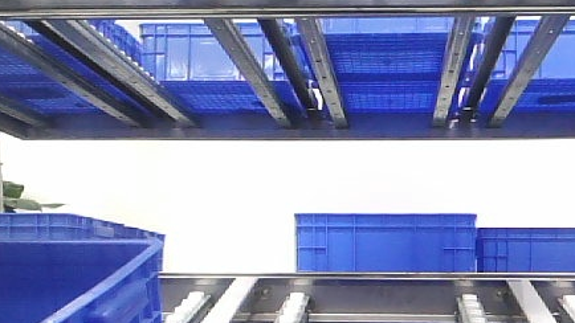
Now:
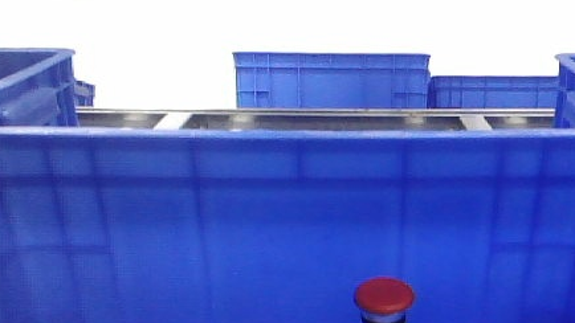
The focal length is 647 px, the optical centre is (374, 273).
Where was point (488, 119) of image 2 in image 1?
[534, 284]
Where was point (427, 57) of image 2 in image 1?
[473, 216]
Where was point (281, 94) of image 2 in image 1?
[337, 251]
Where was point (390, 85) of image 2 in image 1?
[439, 242]
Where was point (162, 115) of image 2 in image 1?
[230, 280]
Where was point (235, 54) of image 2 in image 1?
[296, 215]
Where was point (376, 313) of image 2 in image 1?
out of view
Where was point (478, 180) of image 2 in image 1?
out of view
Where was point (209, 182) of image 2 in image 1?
out of view
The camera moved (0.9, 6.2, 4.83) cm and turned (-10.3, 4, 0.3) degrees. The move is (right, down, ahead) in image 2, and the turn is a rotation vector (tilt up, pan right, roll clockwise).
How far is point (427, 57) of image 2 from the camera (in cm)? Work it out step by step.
Match in image 1: (473, 216)
Lens distortion: small
With the camera's turn undone = (473, 216) rotated by (10.3, -4, -0.3) degrees = (429, 96)
Disparity in y = 96 - 57 = 39 px
Pixels from centre = 96 - 273 = -177 px
Depth = (focal length * move down - pixels from centre * move ahead) / disparity = (647 * 6.2 - (-177) * 4.83) / 39 = (4011.4 - (-854.91)) / 39 = 4866.31 / 39 = 124.8 cm
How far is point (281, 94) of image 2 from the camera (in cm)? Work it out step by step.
Match in image 1: (337, 251)
Lens distortion: small
With the camera's turn undone = (337, 251) rotated by (10.3, -4, -0.3) degrees = (290, 132)
Disparity in y = 132 - 94 = 38 px
Pixels from centre = 132 - 273 = -141 px
Depth = (focal length * move down - pixels from centre * move ahead) / disparity = (647 * 6.2 - (-141) * 4.83) / 38 = (4011.4 - (-681.03)) / 38 = 4692.43 / 38 = 123.5 cm
